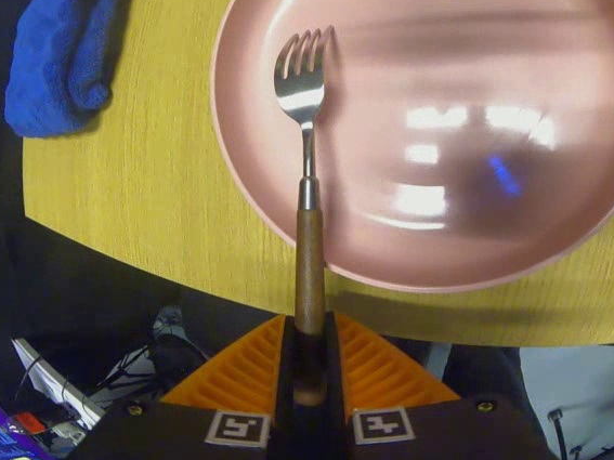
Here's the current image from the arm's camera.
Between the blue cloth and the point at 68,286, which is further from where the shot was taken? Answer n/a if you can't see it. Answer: point at 68,286
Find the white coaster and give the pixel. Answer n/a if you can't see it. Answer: n/a
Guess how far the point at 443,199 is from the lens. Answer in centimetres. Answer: 15.3
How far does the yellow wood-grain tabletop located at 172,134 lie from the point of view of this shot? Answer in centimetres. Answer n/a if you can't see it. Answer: 22.8
